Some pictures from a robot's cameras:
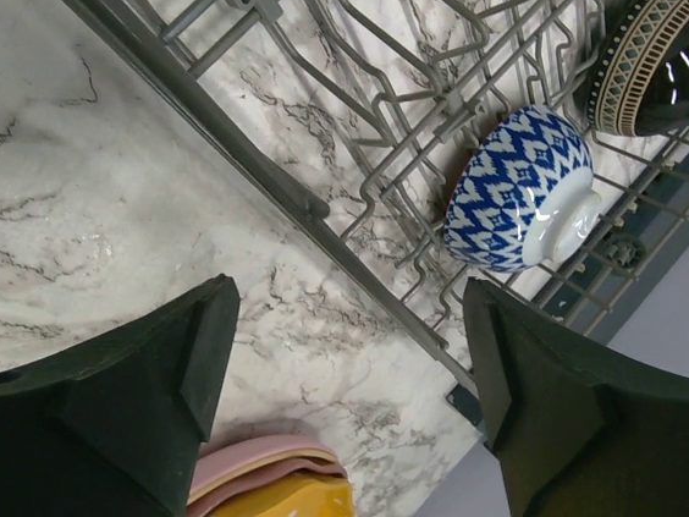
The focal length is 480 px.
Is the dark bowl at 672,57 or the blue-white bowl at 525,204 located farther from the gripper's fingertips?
The dark bowl.

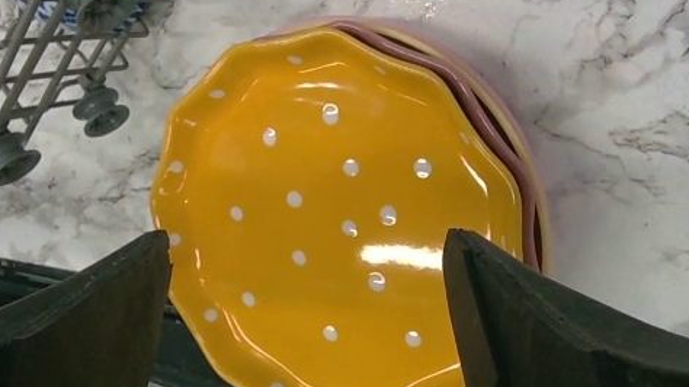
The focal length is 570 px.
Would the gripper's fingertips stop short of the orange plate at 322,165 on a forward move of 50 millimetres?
Yes.

